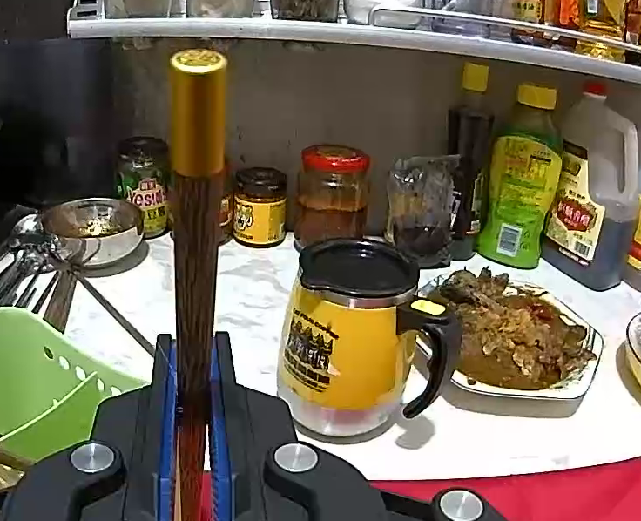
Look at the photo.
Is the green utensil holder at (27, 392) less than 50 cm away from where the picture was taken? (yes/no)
yes
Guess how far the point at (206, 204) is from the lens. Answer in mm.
68 mm
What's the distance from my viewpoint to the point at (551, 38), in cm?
55.4 cm
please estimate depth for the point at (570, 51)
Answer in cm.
55.3 cm
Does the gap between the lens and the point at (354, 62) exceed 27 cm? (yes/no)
yes
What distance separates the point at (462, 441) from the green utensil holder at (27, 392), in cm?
33.1 cm
